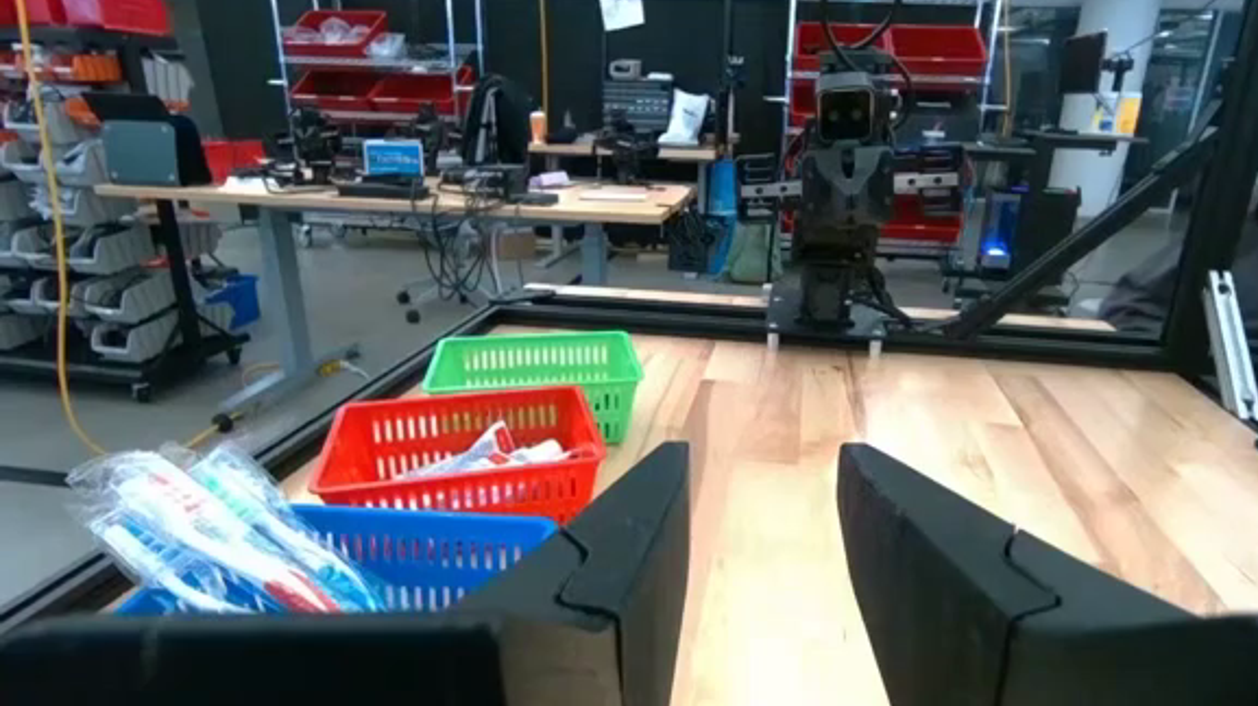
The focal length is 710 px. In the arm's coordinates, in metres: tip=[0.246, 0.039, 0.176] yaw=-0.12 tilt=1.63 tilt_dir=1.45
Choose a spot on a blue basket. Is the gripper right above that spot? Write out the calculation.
Blue basket: at (432, 554)
Where the gripper would land: below the image
Error right in the image ~ -0.136 m
Error up in the image ~ 0.197 m
Image right, in the arm's axes = (cos(yaw), sin(yaw)) = (cos(-0.12), sin(-0.12)) = (0.993, -0.120)
Image up, in the arm's axes = (-sin(yaw), cos(yaw)) = (0.120, 0.993)
Move = error right * image right + error up * image up = -0.136 * (0.993, -0.120) + 0.197 * (0.120, 0.993) = (-0.111, 0.212) m
Goal = tip + move = (0.246, 0.039) + (-0.111, 0.212) = (0.135, 0.251) m
Length of the move = sqrt((-0.111)**2 + 0.212**2) = 0.239 m
Lined up (within 0.02 m)? 0.239 >= 0.02, so no
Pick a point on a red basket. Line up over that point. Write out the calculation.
Red basket: at (395, 434)
Where the gripper would land: below the image
Error right in the image ~ -0.208 m
Error up in the image ~ 0.327 m
Image right, in the arm's axes = (cos(yaw), sin(yaw)) = (cos(-0.12), sin(-0.12)) = (0.993, -0.120)
Image up, in the arm's axes = (-sin(yaw), cos(yaw)) = (0.120, 0.993)
Move = error right * image right + error up * image up = -0.208 * (0.993, -0.120) + 0.327 * (0.120, 0.993) = (-0.167, 0.350) m
Goal = tip + move = (0.246, 0.039) + (-0.167, 0.350) = (0.079, 0.389) m
Length of the move = sqrt((-0.167)**2 + 0.350**2) = 0.388 m
Lined up before the move (within 0.02 m)? 0.388 >= 0.02, so no
